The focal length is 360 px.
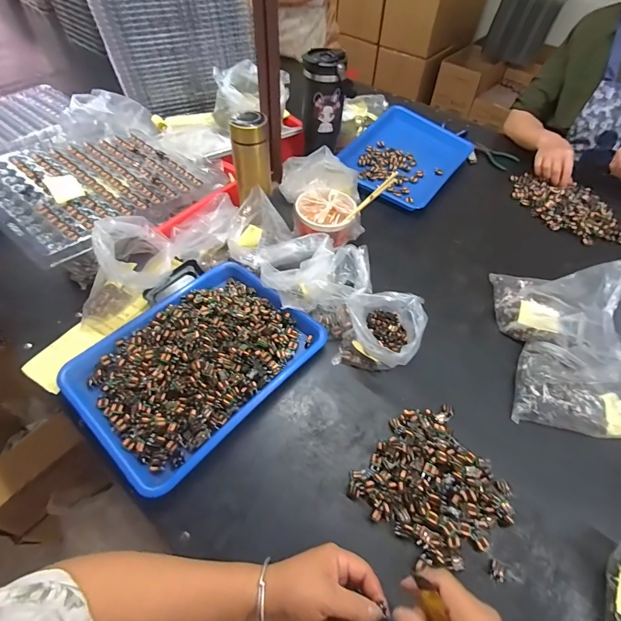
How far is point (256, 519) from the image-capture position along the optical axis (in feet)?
1.47

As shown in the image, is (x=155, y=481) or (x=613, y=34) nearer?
(x=155, y=481)

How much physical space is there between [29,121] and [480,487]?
3.800ft

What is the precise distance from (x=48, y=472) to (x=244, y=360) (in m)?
0.68

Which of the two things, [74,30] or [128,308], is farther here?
[74,30]

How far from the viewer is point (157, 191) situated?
25.75 inches

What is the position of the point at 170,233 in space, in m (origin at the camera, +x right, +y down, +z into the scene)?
(-0.255, -0.141, 0.655)

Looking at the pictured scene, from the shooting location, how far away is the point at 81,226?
566 mm

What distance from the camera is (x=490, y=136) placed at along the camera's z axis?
40.38 inches

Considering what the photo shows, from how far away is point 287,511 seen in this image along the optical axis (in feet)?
1.51

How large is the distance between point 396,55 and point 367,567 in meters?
2.41

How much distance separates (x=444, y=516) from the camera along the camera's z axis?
0.44 meters

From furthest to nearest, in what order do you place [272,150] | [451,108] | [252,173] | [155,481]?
[451,108], [272,150], [252,173], [155,481]

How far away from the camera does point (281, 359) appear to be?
0.55 m

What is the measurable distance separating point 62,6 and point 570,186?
1759mm

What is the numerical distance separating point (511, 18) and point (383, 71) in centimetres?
66.4

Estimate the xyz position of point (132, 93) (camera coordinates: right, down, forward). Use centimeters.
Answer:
(-42.4, -51.8, 86.0)

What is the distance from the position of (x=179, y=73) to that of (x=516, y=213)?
861mm

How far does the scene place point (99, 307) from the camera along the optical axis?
59.9 centimetres

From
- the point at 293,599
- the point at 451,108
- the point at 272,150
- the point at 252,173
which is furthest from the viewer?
the point at 451,108

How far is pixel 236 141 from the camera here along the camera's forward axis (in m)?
0.59

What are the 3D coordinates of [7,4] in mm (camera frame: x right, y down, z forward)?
(-1473, -1488, 1752)
